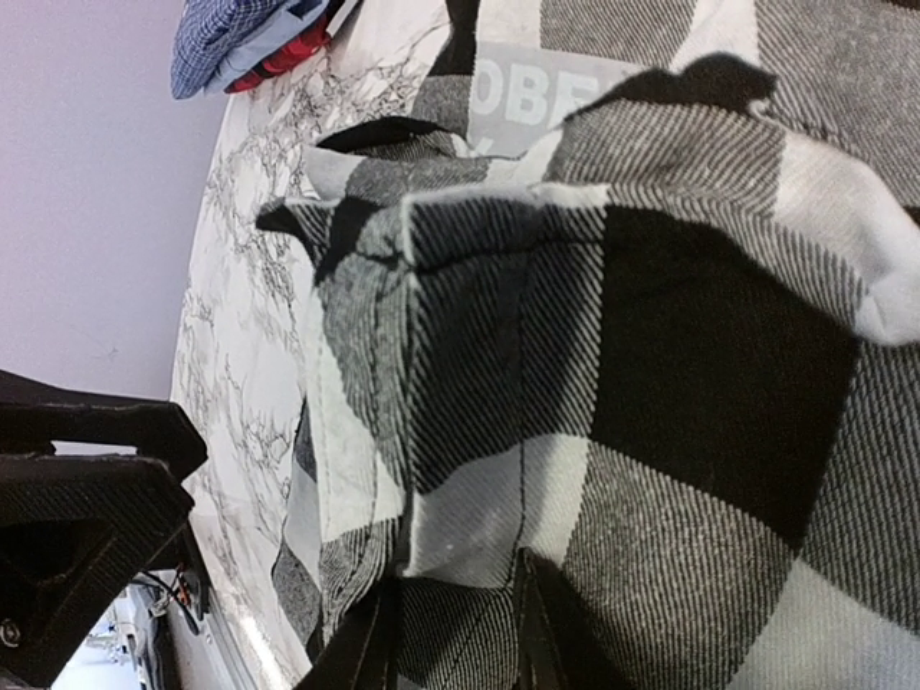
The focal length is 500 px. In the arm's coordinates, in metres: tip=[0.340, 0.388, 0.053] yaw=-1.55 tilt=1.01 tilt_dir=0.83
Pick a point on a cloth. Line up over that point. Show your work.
Cloth: pixel (282, 29)
Where the gripper would land: (453, 592)
Offset right in the picture ~ -0.139 m
Offset up in the picture ~ 0.255 m
Picture right, in the arm's axes = (cos(yaw), sin(yaw)) = (cos(-1.55), sin(-1.55)) = (0.021, -1.000)
Picture up, in the arm's axes = (-sin(yaw), cos(yaw)) = (1.000, 0.021)
Move = offset right * picture right + offset up * picture up = -0.139 * (0.021, -1.000) + 0.255 * (1.000, 0.021) = (0.252, 0.144) m
New position = tip + move = (0.340, 0.388) + (0.252, 0.144) = (0.592, 0.532) m
Length of the move = sqrt(0.252**2 + 0.144**2) = 0.290 m
Lined up to begin with (within 0.02 m)? 0.290 >= 0.02, so no
